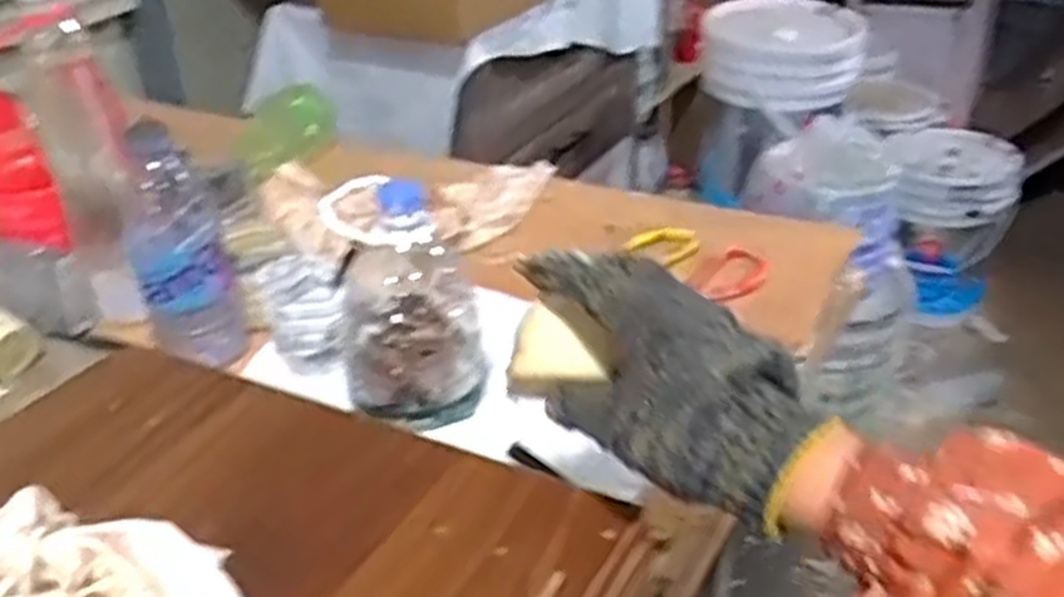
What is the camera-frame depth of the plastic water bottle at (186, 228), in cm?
73.8
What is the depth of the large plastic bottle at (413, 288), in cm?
69.1
